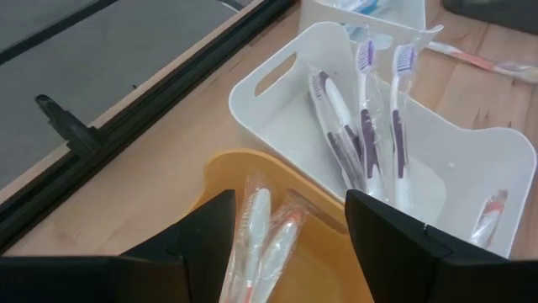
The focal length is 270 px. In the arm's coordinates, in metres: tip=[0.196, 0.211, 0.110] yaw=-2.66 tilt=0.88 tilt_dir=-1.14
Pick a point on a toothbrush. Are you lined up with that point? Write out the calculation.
Toothbrush: at (365, 50)
Spot straight below the gripper: (280, 240)
Gap right in the image ≈ 0.075 m
Gap up in the image ≈ 0.158 m
Image right, in the arm's axes = (cos(yaw), sin(yaw)) = (cos(-2.66), sin(-2.66)) = (-0.886, -0.463)
Image up, in the arm's axes = (-sin(yaw), cos(yaw)) = (0.463, -0.886)
Move = gap right × image right + gap up × image up = 0.075 × (-0.886, -0.463) + 0.158 × (0.463, -0.886) = (0.007, -0.175) m
Target = tip + move = (0.196, 0.211) + (0.007, -0.175) = (0.203, 0.036) m
Distance to move = √(0.007² + (-0.175)²) = 0.175 m
Lined up (within 0.02 m)? 0.175 ≥ 0.02, so no
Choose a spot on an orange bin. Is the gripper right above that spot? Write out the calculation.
Orange bin: at (322, 278)
Spot straight below the gripper: (280, 240)
Gap right in the image ≈ 0.036 m
Gap up in the image ≈ -0.015 m
Image right, in the arm's axes = (cos(yaw), sin(yaw)) = (cos(-2.66), sin(-2.66)) = (-0.886, -0.463)
Image up, in the arm's axes = (-sin(yaw), cos(yaw)) = (0.463, -0.886)
Move = gap right × image right + gap up × image up = 0.036 × (-0.886, -0.463) + (-0.015) × (0.463, -0.886) = (-0.039, -0.003) m
Target = tip + move = (0.196, 0.211) + (-0.039, -0.003) = (0.157, 0.208) m
Distance to move = √((-0.039)² + (-0.003)²) = 0.039 m
Lined up (within 0.02 m)? 0.039 ≥ 0.02, so no
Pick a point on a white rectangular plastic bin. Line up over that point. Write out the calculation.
White rectangular plastic bin: at (469, 163)
Spot straight below the gripper: (280, 240)
Gap right in the image ≈ 0.167 m
Gap up in the image ≈ 0.071 m
Image right, in the arm's axes = (cos(yaw), sin(yaw)) = (cos(-2.66), sin(-2.66)) = (-0.886, -0.463)
Image up, in the arm's axes = (-sin(yaw), cos(yaw)) = (0.463, -0.886)
Move = gap right × image right + gap up × image up = 0.167 × (-0.886, -0.463) + 0.071 × (0.463, -0.886) = (-0.115, -0.140) m
Target = tip + move = (0.196, 0.211) + (-0.115, -0.140) = (0.081, 0.071) m
Distance to move = √((-0.115)² + (-0.140)²) = 0.181 m
Lined up to begin with (within 0.02 m)? 0.181 ≥ 0.02, so no
